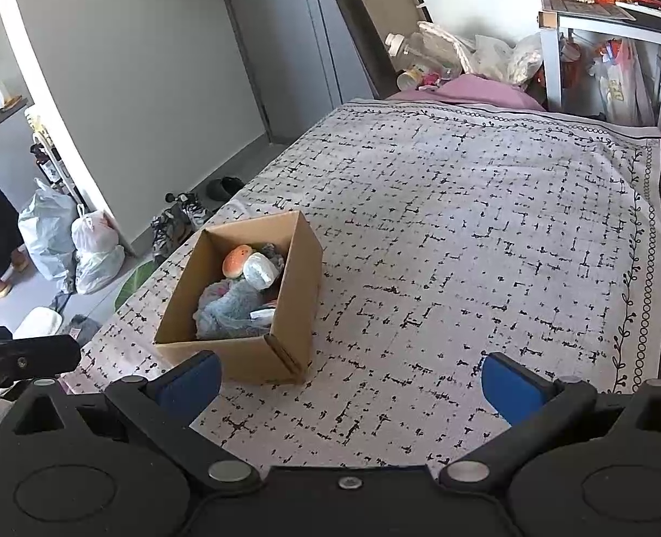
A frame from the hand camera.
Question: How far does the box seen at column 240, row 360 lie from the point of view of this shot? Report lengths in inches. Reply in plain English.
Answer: It's roughly 16 in from the lens.

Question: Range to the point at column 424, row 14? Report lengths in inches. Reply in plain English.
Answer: Around 45 in.

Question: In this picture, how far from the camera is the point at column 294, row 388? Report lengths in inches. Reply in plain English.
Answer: 17 in.

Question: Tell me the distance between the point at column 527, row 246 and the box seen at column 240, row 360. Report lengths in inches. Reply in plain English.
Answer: Estimated: 15 in.

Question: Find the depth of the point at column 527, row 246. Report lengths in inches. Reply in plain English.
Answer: Approximately 19 in.

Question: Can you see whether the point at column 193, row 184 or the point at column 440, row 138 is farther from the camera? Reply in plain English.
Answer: The point at column 193, row 184 is further.

